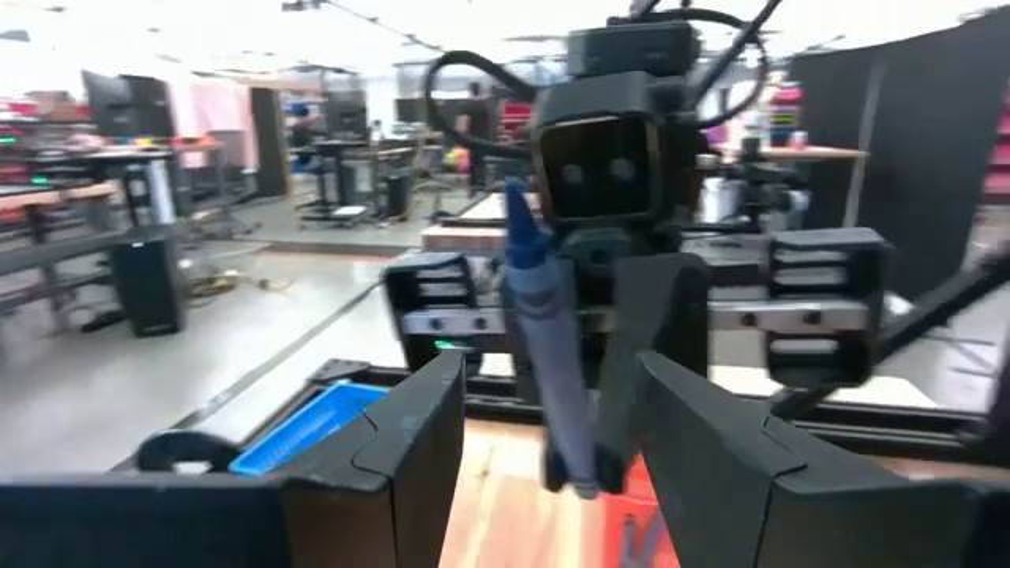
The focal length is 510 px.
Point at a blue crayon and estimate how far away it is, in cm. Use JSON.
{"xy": [542, 298], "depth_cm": 8.8}
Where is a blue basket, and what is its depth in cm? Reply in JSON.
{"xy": [341, 403], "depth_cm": 53.9}
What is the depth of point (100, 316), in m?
3.143
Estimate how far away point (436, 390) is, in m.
0.083
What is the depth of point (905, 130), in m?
3.240
